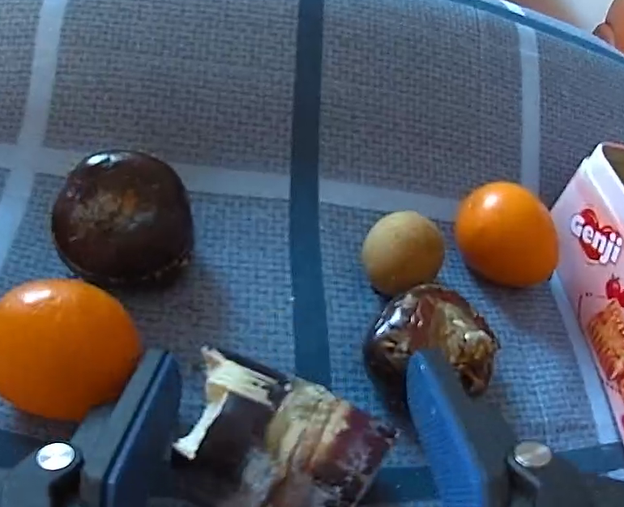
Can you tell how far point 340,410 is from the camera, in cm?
about 9.9 centimeters
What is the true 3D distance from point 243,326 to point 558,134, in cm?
about 17.1 centimeters
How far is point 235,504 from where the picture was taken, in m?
about 0.090 meters
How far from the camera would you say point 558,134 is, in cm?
about 21.0 centimeters
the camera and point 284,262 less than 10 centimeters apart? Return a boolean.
false
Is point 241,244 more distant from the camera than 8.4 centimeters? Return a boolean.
true
